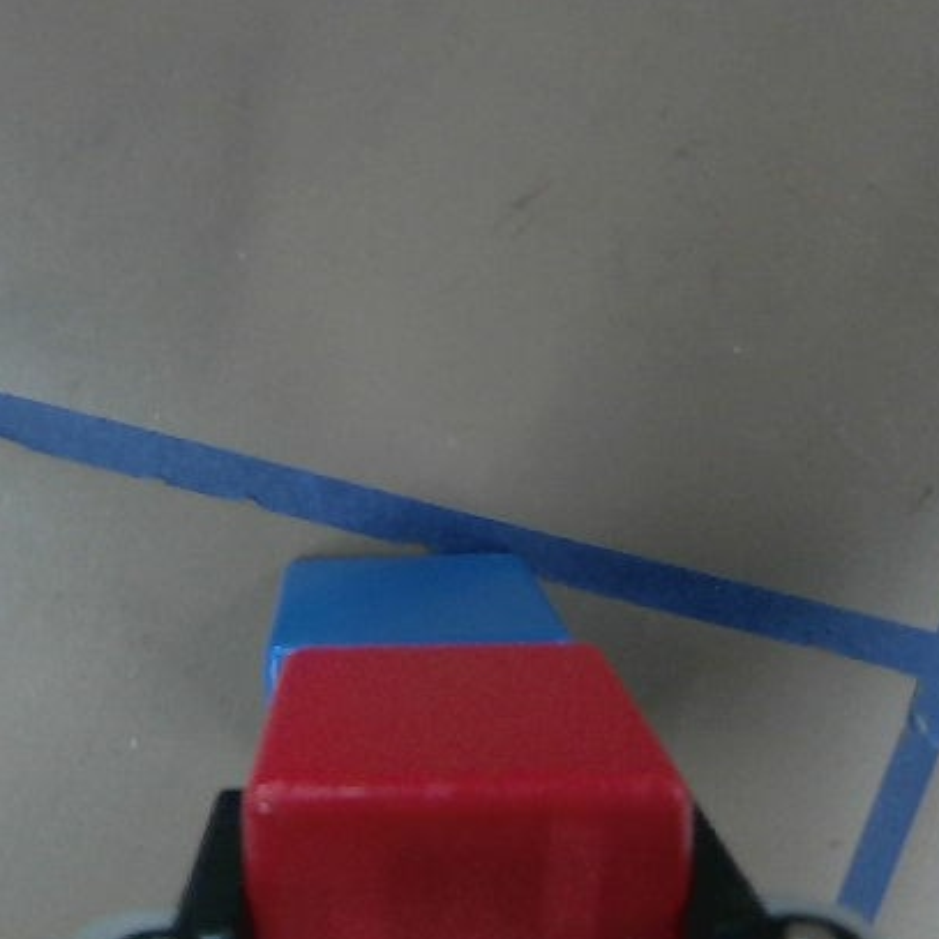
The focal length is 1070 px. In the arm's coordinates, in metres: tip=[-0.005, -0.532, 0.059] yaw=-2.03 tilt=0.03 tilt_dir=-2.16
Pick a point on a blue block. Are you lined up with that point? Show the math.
Blue block: at (409, 603)
Where the gripper would land: (448, 843)
Error right in the picture ~ -0.004 m
Error up in the picture ~ 0.028 m
Picture right, in the arm's axes = (cos(yaw), sin(yaw)) = (cos(-2.03), sin(-2.03)) = (-0.443, -0.896)
Picture up, in the arm's axes = (-sin(yaw), cos(yaw)) = (0.896, -0.443)
Move = error right * picture right + error up * picture up = -0.004 * (-0.443, -0.896) + 0.028 * (0.896, -0.443) = (0.027, -0.009) m
Target = tip + move = (-0.005, -0.532) + (0.027, -0.009) = (0.022, -0.541) m
Length of the move = sqrt(0.027**2 + (-0.009)**2) = 0.028 m
Lined up (within 0.02 m)? 0.028 >= 0.02, so no
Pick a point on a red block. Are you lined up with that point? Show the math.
Red block: at (469, 829)
Where the gripper would land: (448, 843)
Error right in the picture ~ -0.001 m
Error up in the picture ~ 0.017 m
Picture right, in the arm's axes = (cos(yaw), sin(yaw)) = (cos(-2.03), sin(-2.03)) = (-0.443, -0.896)
Picture up, in the arm's axes = (-sin(yaw), cos(yaw)) = (0.896, -0.443)
Move = error right * picture right + error up * picture up = -0.001 * (-0.443, -0.896) + 0.017 * (0.896, -0.443) = (0.016, -0.007) m
Target = tip + move = (-0.005, -0.532) + (0.016, -0.007) = (0.011, -0.539) m
Length of the move = sqrt(0.016**2 + (-0.007)**2) = 0.017 m
Lined up (within 0.02 m)? 0.017 < 0.02, so yes
